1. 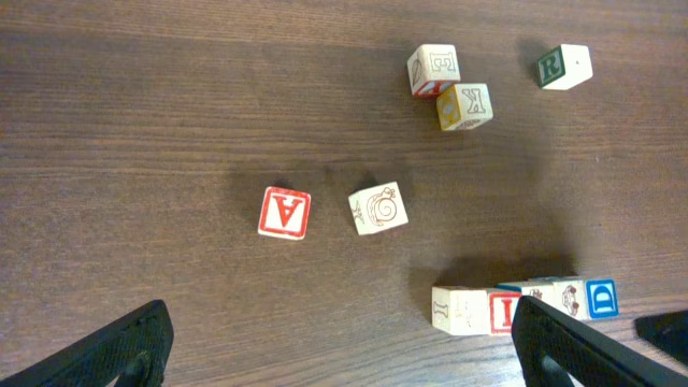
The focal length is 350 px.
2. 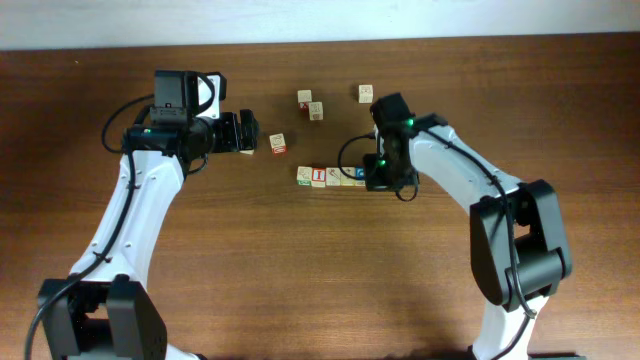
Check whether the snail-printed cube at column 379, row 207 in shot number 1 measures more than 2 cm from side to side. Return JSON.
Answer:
{"result": true}
